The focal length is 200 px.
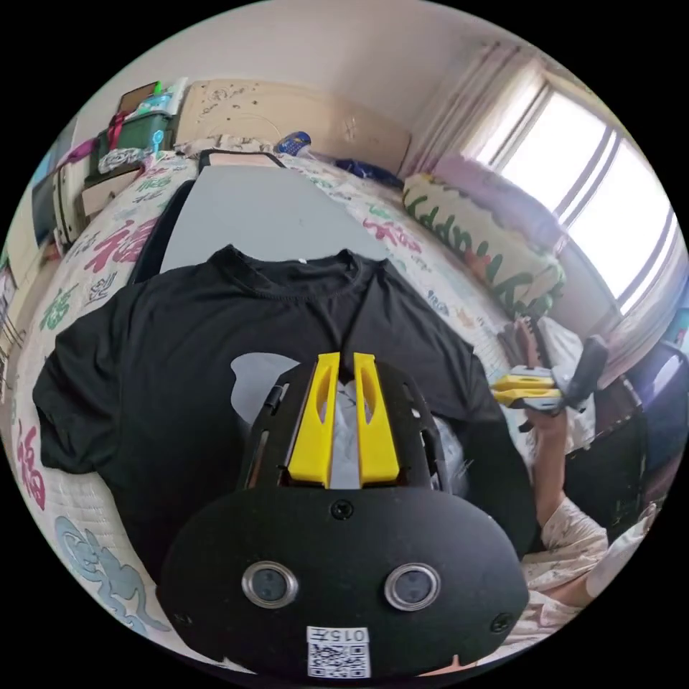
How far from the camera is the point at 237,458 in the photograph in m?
0.167

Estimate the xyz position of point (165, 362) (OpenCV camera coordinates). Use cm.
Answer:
(-21.3, 1.3, 17.9)

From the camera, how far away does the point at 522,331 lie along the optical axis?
0.531 meters

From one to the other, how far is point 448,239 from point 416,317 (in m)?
0.895

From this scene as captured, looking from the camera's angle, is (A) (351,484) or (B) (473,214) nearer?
(A) (351,484)

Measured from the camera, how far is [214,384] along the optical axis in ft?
0.640

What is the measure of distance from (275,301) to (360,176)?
1766 mm

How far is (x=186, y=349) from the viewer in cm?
19.8

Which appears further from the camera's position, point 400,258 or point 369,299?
point 400,258

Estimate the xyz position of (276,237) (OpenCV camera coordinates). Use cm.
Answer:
(-15.6, -25.1, 38.7)

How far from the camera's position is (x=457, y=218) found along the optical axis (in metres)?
0.858

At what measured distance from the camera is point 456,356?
0.368 m

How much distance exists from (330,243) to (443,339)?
33.9 centimetres

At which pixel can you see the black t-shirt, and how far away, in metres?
(179, 344), 0.196 metres

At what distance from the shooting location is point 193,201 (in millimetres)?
379

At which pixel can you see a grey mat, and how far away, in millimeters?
[251,216], 408 millimeters

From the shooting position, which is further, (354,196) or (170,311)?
(354,196)

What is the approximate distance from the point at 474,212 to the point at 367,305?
1.032 meters

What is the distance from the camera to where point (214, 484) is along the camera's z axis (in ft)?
0.473
